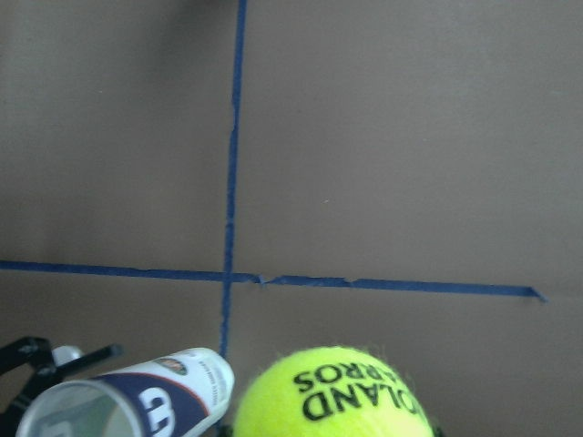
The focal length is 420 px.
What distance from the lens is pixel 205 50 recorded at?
49.5 centimetres

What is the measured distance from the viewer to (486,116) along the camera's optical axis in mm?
438

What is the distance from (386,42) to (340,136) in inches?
4.62

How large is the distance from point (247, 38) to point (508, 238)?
1.179ft

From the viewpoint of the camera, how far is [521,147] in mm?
429

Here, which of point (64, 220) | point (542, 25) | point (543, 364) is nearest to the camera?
point (543, 364)

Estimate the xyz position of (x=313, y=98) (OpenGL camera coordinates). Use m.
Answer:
(0.023, 0.131, -0.467)

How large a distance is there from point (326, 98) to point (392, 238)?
0.553ft

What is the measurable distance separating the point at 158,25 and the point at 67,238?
275mm

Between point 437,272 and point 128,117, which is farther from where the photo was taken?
point 128,117

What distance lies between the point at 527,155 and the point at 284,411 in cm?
40.6

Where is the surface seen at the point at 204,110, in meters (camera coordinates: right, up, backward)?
(-0.101, 0.123, -0.484)

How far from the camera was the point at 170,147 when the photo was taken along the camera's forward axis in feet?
1.588

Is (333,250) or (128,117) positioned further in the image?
(128,117)

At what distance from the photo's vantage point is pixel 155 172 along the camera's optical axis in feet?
1.582

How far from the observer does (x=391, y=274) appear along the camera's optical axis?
43.0 cm

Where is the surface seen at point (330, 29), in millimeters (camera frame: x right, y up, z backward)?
(42, 212, -476)

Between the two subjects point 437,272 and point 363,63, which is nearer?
point 437,272

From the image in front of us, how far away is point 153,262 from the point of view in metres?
0.467

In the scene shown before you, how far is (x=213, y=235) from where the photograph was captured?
46.2 centimetres

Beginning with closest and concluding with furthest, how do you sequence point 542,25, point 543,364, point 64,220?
point 543,364 < point 542,25 < point 64,220

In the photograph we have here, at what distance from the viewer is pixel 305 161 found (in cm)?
45.9

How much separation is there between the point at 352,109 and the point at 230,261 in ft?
0.698
